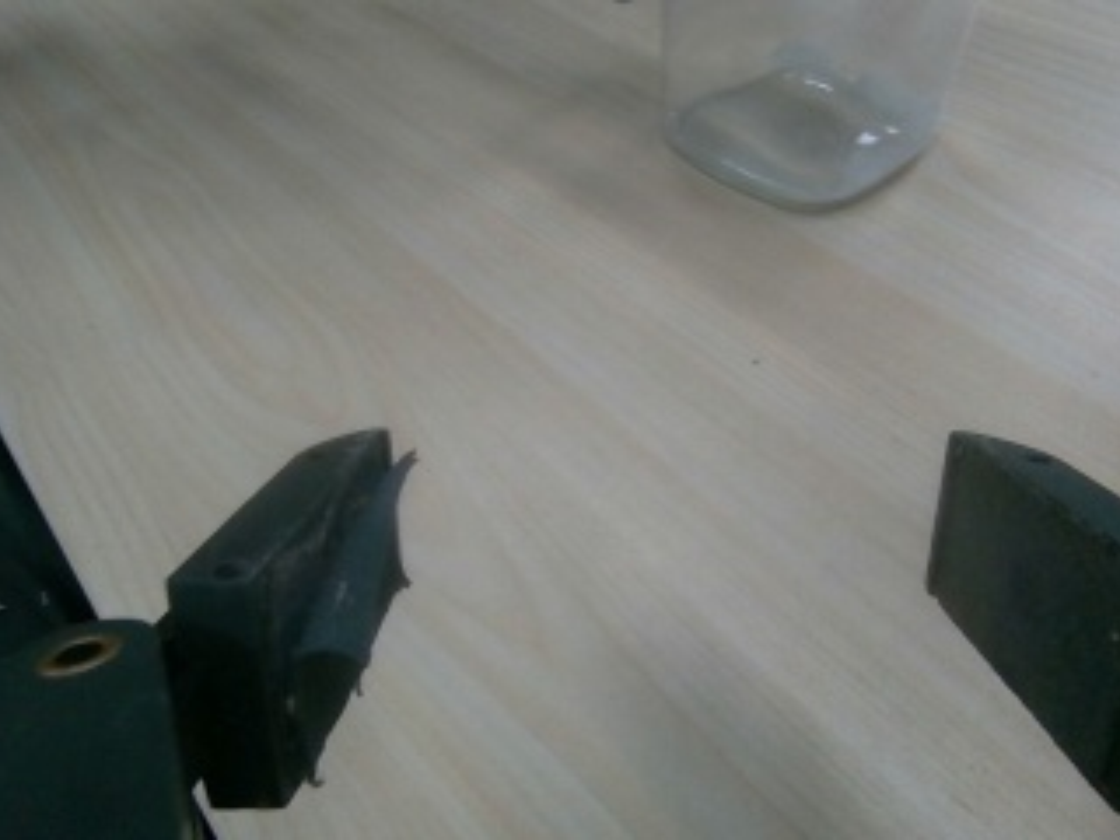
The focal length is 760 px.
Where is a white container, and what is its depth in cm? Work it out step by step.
Pixel: (803, 78)
Opposite edges: (666, 105), (939, 105)
Size in the image = 939 - 666 = 273 px
Real size ≈ 8.8 cm
Distance = focal length * real size / size in the image = 760 * 8.8 / 273 = 24.5 cm
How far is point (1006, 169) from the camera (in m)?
0.224
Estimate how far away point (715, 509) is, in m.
0.163
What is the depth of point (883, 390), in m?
0.179
